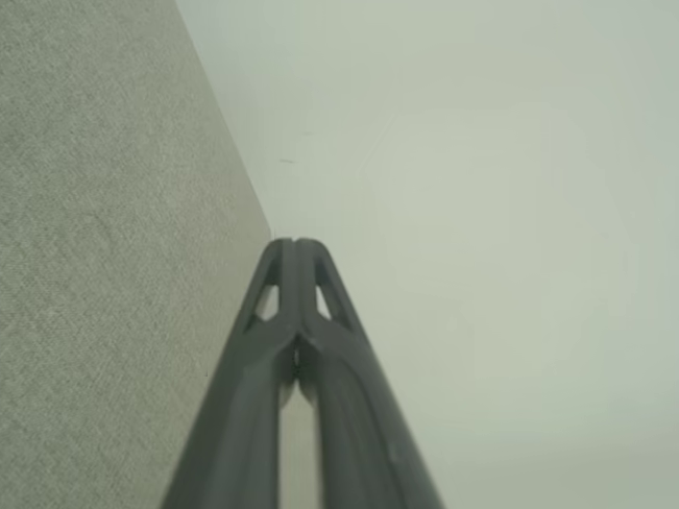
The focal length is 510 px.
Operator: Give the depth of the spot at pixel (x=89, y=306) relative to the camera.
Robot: 0.197 m.
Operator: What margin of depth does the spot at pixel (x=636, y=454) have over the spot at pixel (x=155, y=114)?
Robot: 0.781 m.
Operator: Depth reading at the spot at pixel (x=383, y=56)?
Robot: 0.575 m.
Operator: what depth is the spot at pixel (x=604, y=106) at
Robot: 0.620 m.
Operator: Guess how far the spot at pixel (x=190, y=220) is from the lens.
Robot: 0.297 m.
